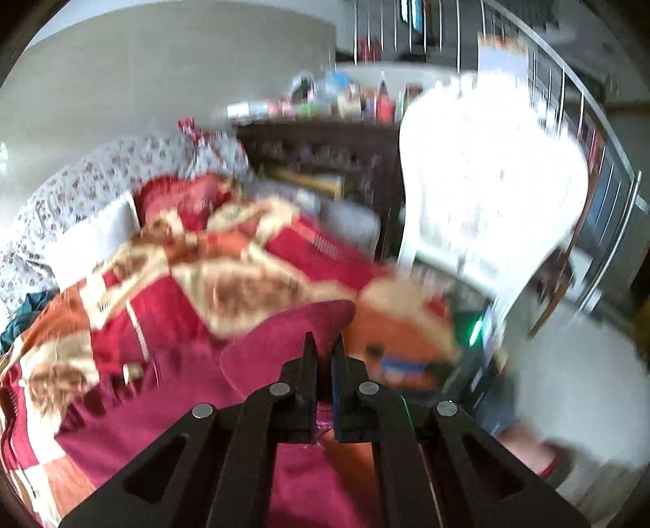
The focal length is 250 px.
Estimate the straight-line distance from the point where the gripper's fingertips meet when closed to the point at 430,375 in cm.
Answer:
19.2

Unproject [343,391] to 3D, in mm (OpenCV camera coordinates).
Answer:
(7, 39, 75)

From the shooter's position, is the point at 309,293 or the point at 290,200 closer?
the point at 309,293

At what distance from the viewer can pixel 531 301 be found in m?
1.431

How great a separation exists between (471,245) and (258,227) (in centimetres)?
57.1

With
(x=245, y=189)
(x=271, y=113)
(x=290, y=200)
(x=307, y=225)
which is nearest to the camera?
(x=307, y=225)

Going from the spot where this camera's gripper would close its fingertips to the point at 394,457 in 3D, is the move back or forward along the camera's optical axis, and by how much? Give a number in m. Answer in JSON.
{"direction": "back", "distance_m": 0.085}

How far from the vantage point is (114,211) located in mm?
605

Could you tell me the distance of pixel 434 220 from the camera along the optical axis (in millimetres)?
602

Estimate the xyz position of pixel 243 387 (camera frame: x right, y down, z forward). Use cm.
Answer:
(-5.0, 7.0, 13.7)

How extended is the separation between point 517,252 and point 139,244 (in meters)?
1.044

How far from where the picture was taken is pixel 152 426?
232 millimetres

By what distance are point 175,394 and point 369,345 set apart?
1.043 feet

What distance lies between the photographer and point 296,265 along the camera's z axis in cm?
58.5

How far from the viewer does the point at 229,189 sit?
2.769ft

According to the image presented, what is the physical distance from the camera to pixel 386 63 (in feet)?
4.265

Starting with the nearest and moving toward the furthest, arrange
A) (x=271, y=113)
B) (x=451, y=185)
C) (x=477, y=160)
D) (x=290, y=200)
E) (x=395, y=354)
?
(x=395, y=354) < (x=477, y=160) < (x=451, y=185) < (x=290, y=200) < (x=271, y=113)

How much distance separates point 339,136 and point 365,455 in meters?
0.994

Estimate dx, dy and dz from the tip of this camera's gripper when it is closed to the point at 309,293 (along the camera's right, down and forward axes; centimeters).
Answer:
(-2.8, 0.6, 38.4)

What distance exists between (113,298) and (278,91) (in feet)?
5.114

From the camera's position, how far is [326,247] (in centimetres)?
63.9

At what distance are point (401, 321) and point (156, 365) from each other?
1.400 feet

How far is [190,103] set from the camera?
93.9cm

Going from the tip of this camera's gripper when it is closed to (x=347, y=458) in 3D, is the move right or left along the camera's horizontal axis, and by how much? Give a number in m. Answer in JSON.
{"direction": "right", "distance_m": 0.031}

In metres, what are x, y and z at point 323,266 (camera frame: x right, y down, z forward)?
(0.001, -0.017, 0.597)

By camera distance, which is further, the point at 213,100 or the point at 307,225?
the point at 213,100

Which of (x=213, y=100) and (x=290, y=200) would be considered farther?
(x=213, y=100)
